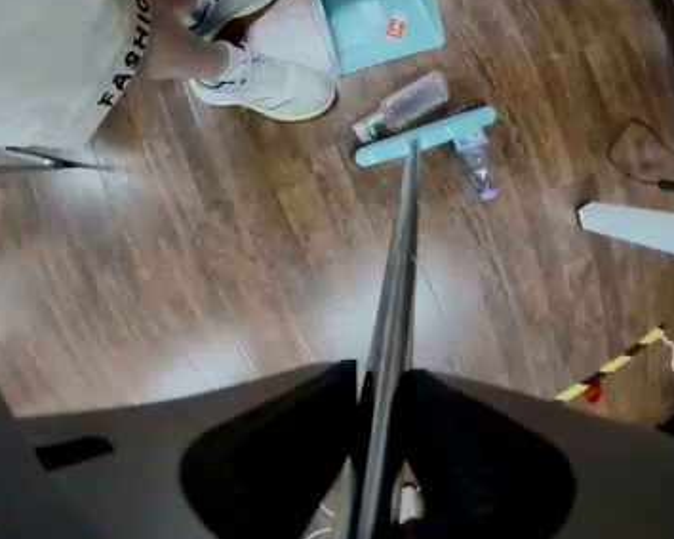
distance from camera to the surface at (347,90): 0.511 m
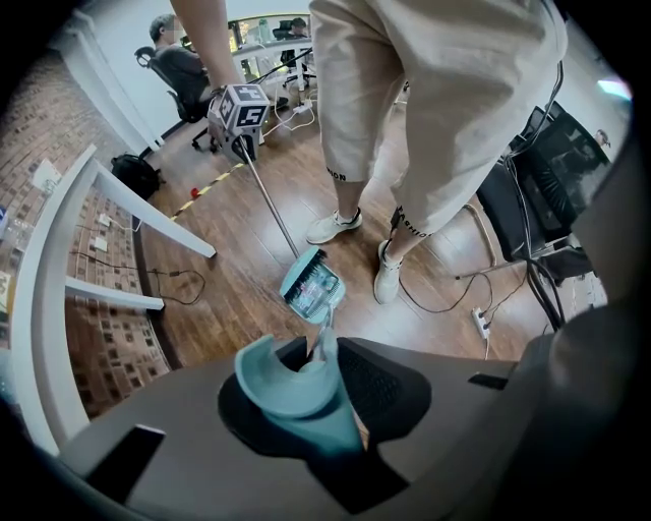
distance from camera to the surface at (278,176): 0.917 m
